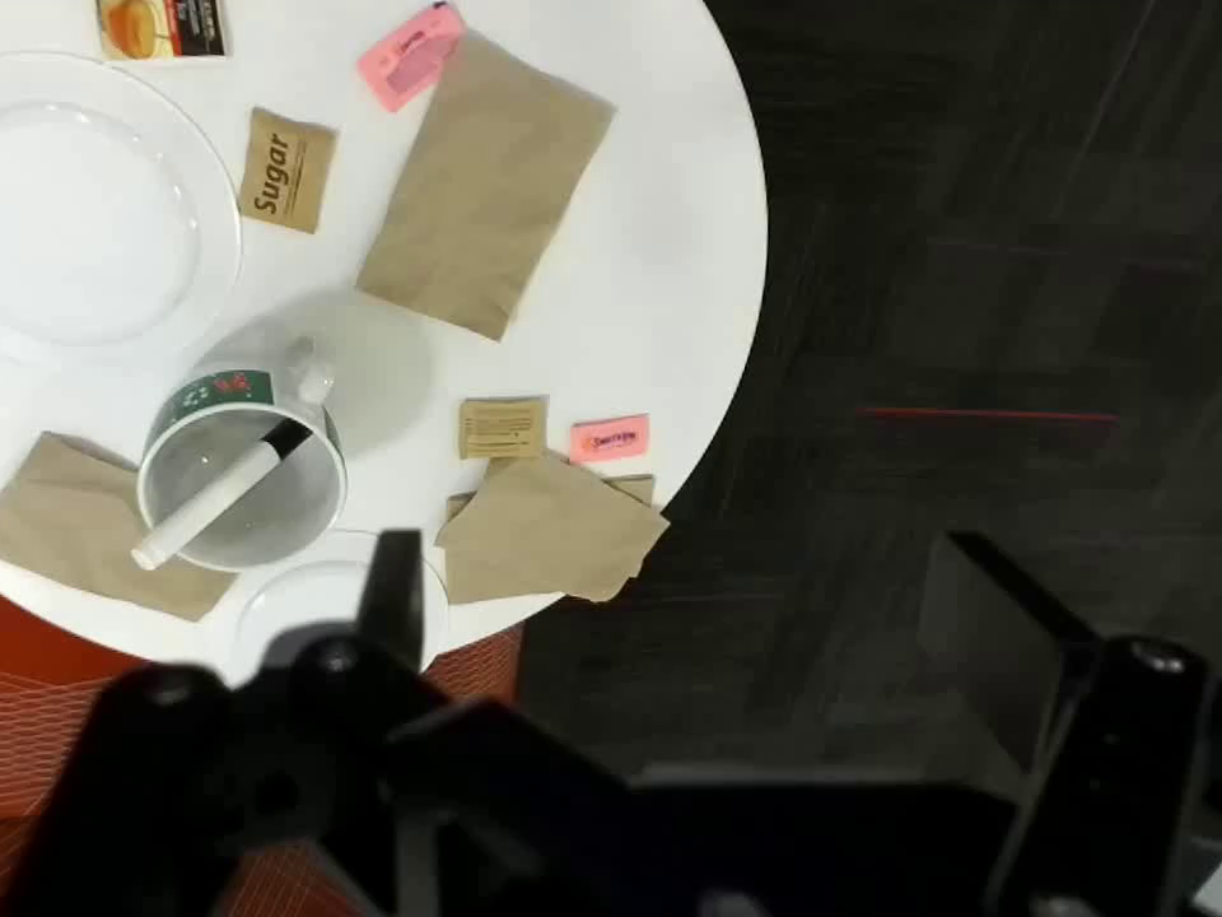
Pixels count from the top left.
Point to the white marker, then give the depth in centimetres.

<215, 502>, 57.0 centimetres

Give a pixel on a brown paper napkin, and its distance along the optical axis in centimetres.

<56, 522>, 63.9 centimetres

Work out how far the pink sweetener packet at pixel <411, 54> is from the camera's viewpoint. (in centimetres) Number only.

53.2

